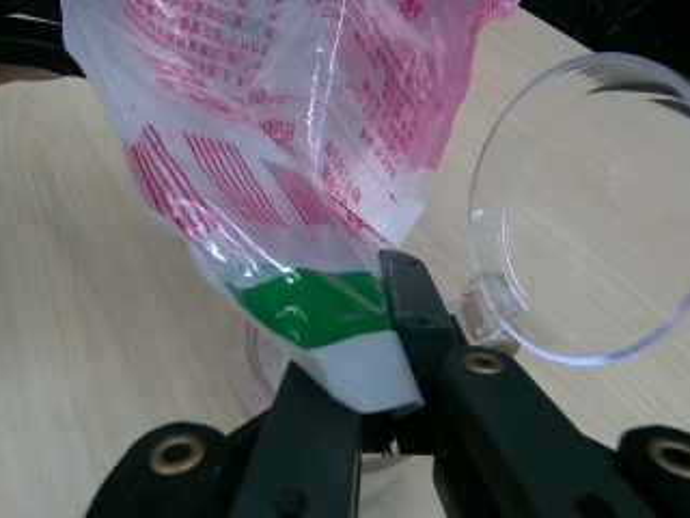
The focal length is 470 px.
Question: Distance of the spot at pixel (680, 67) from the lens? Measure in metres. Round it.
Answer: The camera is 1.46 m from the spot at pixel (680, 67).

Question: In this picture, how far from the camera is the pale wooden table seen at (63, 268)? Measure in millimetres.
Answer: About 268 mm from the camera.

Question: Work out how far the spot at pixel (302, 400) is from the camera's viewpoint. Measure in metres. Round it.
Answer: Maybe 0.07 m.

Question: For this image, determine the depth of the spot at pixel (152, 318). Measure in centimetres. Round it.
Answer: It's about 25 cm away.

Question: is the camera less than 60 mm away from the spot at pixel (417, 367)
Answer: No

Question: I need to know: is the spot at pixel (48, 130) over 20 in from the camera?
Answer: No

